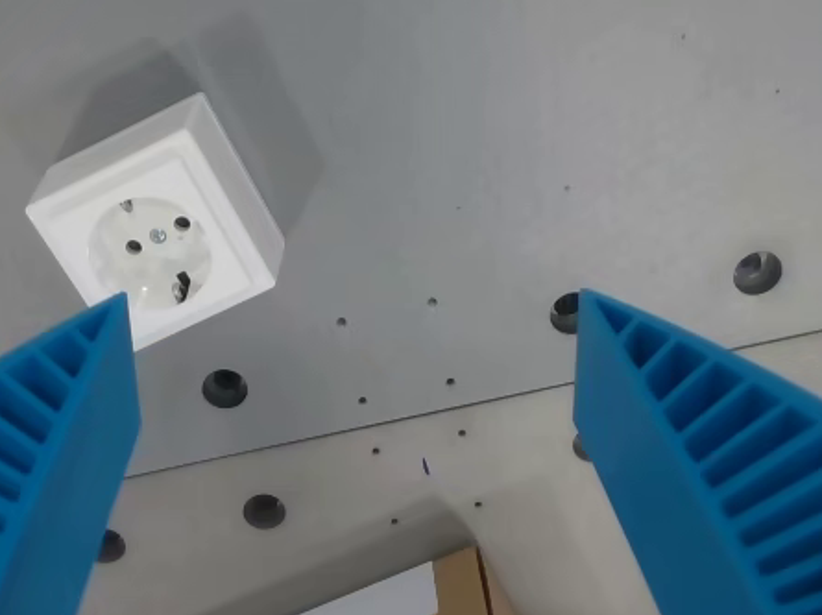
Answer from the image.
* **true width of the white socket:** 7.0 centimeters.
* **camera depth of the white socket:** 37.5 centimeters.
